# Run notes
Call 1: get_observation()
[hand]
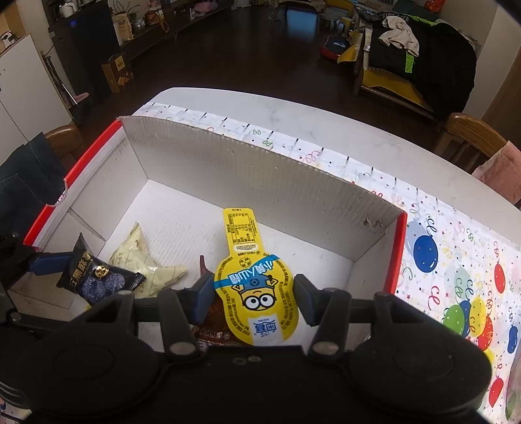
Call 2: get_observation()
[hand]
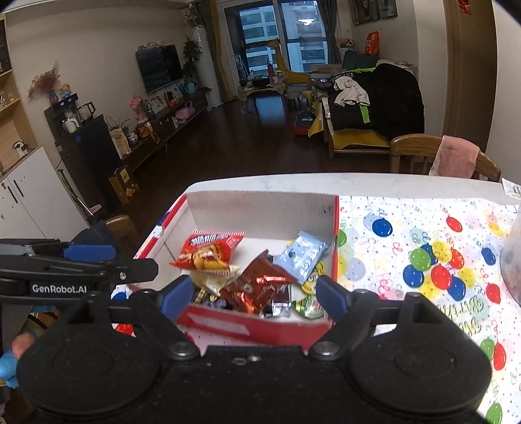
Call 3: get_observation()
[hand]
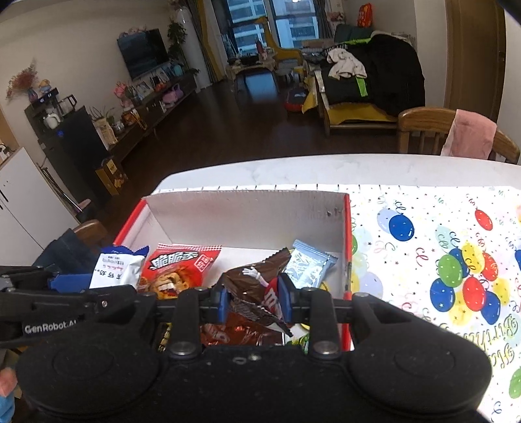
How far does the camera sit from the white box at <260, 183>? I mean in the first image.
21 centimeters.
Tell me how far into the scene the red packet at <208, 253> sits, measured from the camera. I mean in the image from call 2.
35 centimeters.
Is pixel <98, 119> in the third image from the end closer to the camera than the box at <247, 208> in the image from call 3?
Nope.
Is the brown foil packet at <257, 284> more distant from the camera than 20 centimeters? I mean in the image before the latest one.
Yep.
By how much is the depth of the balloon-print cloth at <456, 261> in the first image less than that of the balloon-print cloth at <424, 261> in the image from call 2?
11 centimeters.
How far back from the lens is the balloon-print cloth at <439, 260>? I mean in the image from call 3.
27 centimeters.
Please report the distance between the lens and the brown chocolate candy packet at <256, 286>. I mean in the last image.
13 centimeters.
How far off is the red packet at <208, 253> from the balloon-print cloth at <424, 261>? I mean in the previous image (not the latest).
37 centimeters.
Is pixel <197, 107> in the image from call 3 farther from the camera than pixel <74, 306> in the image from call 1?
Yep.
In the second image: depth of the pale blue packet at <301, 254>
38 centimeters.
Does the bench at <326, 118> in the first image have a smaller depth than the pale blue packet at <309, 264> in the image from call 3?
Nope.
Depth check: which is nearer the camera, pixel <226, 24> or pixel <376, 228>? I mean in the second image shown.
Pixel <376, 228>.
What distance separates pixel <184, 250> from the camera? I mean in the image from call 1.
25 centimeters.
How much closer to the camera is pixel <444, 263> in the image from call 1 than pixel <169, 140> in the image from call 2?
306 centimeters.
